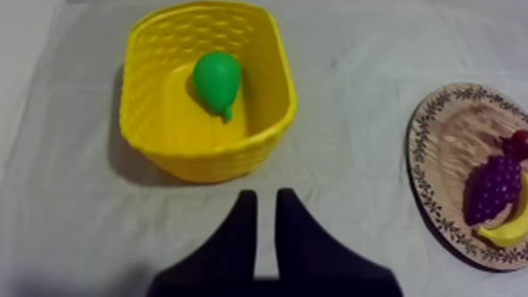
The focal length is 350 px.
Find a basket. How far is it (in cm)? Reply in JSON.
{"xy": [192, 156], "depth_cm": 33.5}
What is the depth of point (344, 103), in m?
0.511
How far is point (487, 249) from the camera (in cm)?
38.0
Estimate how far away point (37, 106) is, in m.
0.490
